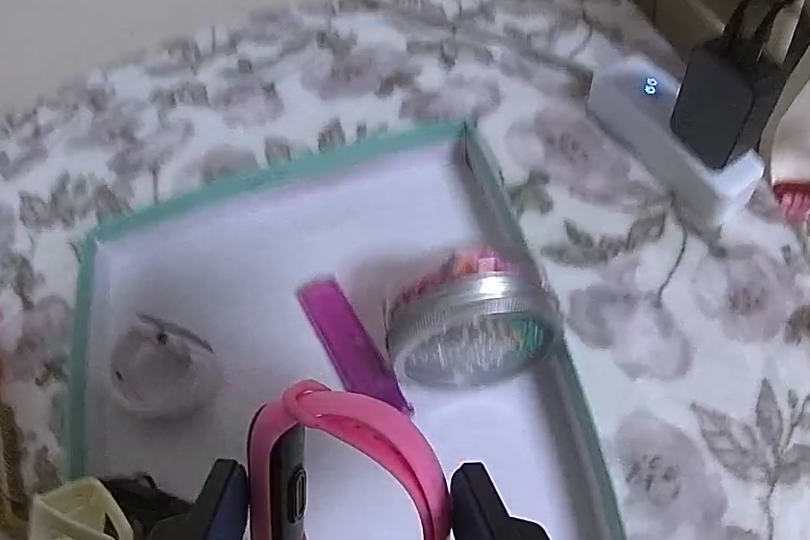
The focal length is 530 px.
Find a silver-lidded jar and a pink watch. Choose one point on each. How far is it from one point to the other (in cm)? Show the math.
Silver-lidded jar: at (479, 320), depth: about 17.9 cm
Pink watch: at (365, 424), depth: about 11.1 cm
Gap across the image: about 4.9 cm
Depth gap = 17.9 - 11.1 = 6.8 cm
Straight-line distance = sqrt(gap across the image^2 + depth gap^2) = sqrt(4.9^2 + 6.8^2) = 8.4 cm
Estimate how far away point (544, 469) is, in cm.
20.6
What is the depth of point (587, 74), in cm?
30.0
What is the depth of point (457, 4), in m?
0.359
